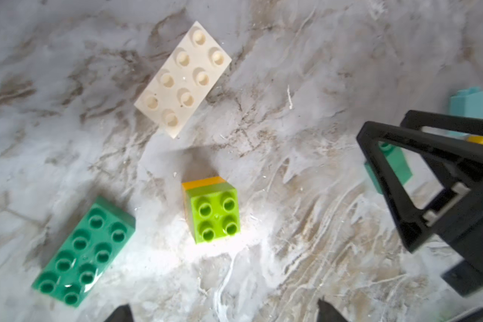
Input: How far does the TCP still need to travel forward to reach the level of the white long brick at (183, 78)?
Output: Estimated 10.8 centimeters.
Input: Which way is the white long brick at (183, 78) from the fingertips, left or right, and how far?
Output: Roughly 2.7 centimeters to the left for the white long brick at (183, 78).
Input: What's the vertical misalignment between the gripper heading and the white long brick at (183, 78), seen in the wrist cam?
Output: Roughly 6.5 centimeters up.
